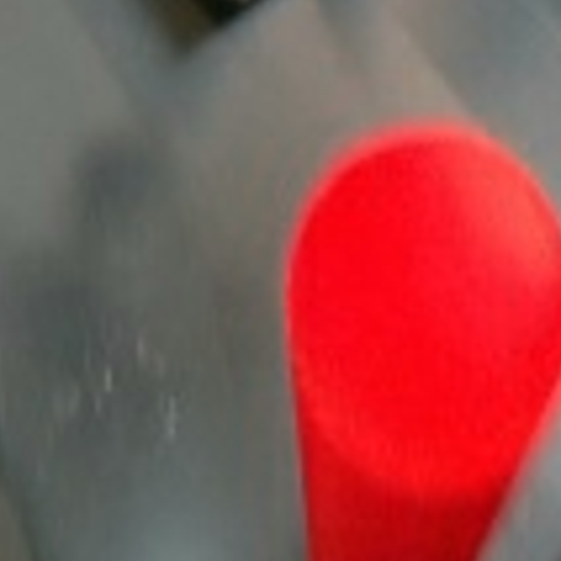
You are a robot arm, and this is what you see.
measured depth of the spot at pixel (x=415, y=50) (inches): 13.3
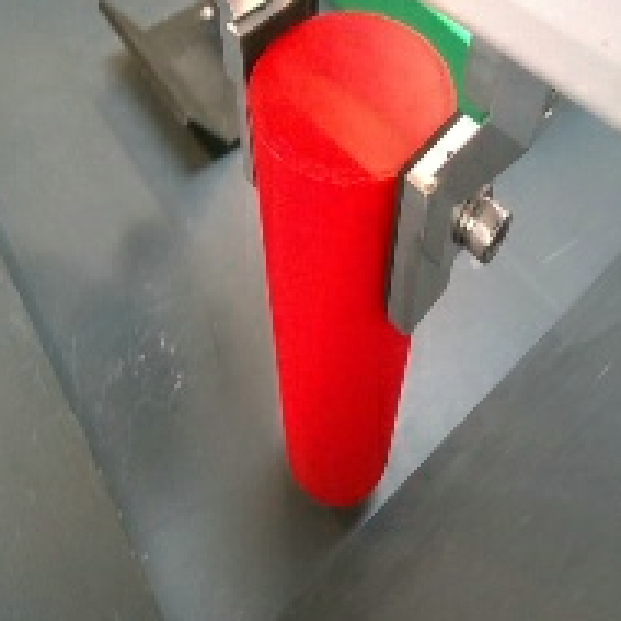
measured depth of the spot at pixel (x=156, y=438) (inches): 10.5
